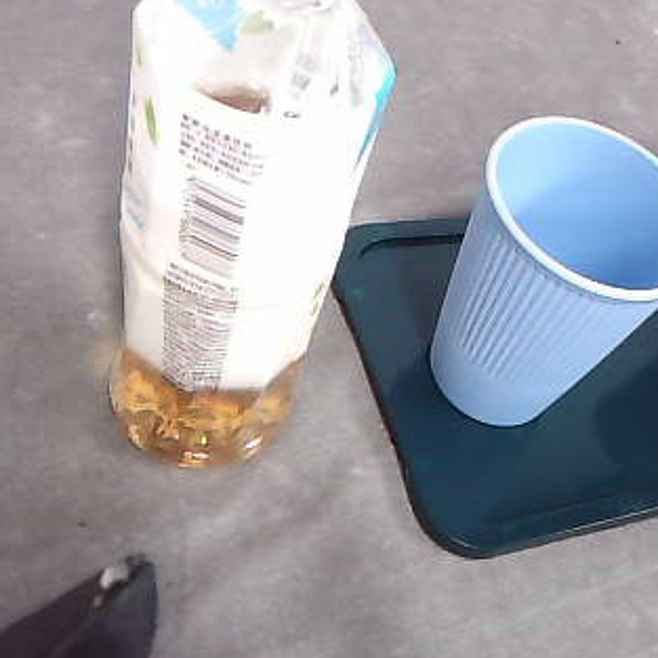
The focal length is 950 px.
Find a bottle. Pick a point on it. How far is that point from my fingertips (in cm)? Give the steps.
Where the fingertips would meet: pixel (471, 578), depth ≈ 12.3 cm
Bottle: pixel (263, 74), depth ≈ 22.3 cm
Ahead = object depth − fingertip depth = 22.3 − 12.3 = 10.0 cm
Right of the fingertips ≈ -4.8 cm
Down from the fingertips ≈ -9.4 cm
Total distance = √(ahead² + right² + down²) = √(10.0² + (-4.8)² + (-9.4)²) = 14.5 cm
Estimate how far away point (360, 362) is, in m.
0.40
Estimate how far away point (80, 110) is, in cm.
42.1
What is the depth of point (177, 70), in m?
0.22
